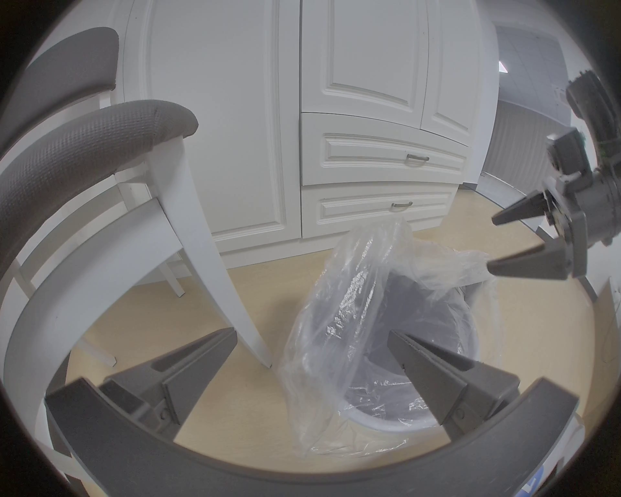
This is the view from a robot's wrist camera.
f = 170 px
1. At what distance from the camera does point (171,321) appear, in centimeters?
38.2 cm
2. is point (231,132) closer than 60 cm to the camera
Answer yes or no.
yes
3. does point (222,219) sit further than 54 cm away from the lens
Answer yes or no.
no
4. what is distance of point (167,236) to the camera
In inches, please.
3.5 in
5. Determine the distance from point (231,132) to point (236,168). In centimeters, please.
8.5 cm
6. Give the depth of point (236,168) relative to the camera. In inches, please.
14.1 in
